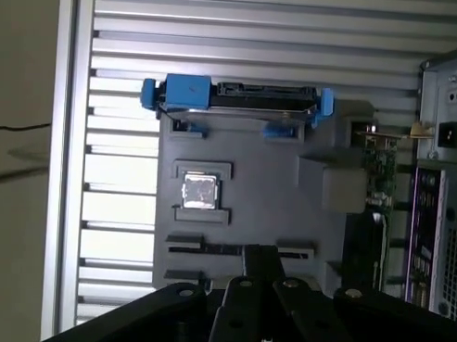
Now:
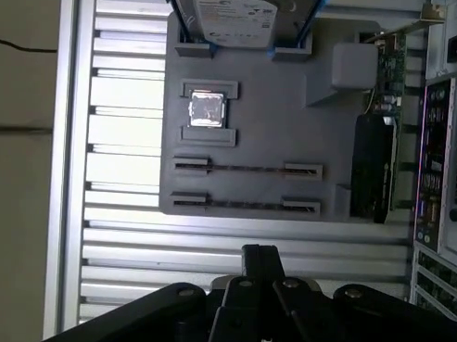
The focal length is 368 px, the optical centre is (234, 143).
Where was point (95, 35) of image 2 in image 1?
[88, 113]
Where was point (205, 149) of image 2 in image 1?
[198, 228]
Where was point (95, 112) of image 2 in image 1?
[88, 188]
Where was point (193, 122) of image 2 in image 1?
[186, 204]
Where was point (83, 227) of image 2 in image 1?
[77, 302]
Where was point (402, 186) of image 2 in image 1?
[393, 262]
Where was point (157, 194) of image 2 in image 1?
[150, 270]
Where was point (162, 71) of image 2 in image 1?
[156, 149]
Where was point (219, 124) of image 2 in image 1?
[212, 206]
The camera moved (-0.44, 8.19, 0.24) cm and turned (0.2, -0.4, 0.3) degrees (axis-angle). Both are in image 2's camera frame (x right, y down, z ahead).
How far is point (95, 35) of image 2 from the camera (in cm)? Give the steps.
In image 1: (88, 113)
Lens distortion: small
With the camera's turn undone = (88, 113) rotated by (-0.2, 0.4, -0.3) degrees = (91, 115)
Disparity in y = 115 - 35 = 80 px
Pixels from centre = 115 - 143 = -28 px
Depth = (focal length × move down - pixels from centre × move ahead) / disparity = (368 × 8.19 - (-28) × 0.24) / 80 = (3013.92 - (-6.72)) / 80 = 3020.64 / 80 = 37.8 cm
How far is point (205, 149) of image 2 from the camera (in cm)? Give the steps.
In image 1: (198, 228)
Lens distortion: small
With the camera's turn undone = (198, 228) rotated by (-0.2, 0.4, -0.3) degrees = (201, 229)
Disparity in y = 229 - 149 = 80 px
Pixels from centre = 229 - 143 = 86 px
Depth = (focal length × move down - pixels from centre × move ahead) / disparity = (368 × 8.19 - 86 × 0.24) / 80 = (3013.92 - 20.64) / 80 = 2993.28 / 80 = 37.4 cm
